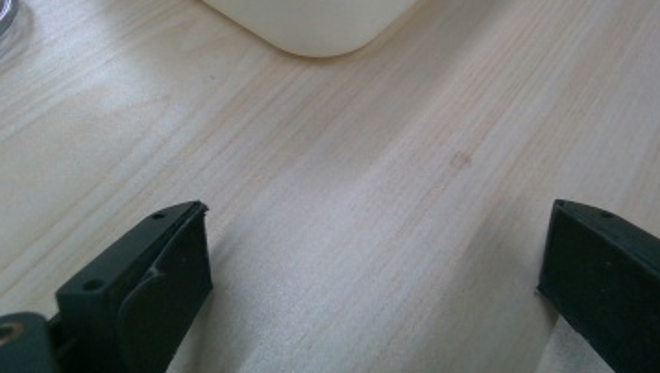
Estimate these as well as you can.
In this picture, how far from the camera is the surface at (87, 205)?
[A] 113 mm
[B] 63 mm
[A] 113 mm
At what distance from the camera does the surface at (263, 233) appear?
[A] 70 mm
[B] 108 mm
[B] 108 mm
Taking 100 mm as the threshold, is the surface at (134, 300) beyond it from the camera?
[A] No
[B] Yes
[A] No
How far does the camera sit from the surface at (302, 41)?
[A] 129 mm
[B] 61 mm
[A] 129 mm
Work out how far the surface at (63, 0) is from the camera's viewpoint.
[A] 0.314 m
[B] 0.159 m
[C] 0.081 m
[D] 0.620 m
[B] 0.159 m
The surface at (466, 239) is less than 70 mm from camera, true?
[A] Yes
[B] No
[B] No
